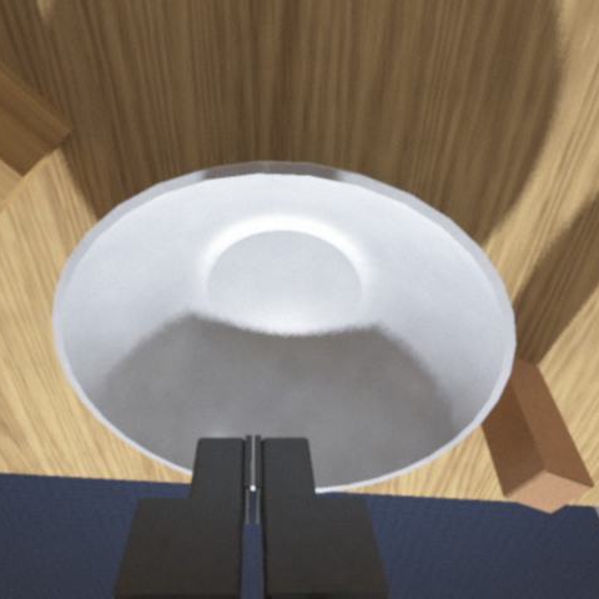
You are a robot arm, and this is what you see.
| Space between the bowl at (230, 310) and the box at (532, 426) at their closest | 22 mm |
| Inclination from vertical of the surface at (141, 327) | 43 deg |
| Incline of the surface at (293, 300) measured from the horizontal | 0 deg |
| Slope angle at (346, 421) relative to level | 53 deg |
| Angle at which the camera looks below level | 51 deg |
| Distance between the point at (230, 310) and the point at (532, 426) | 126 mm |
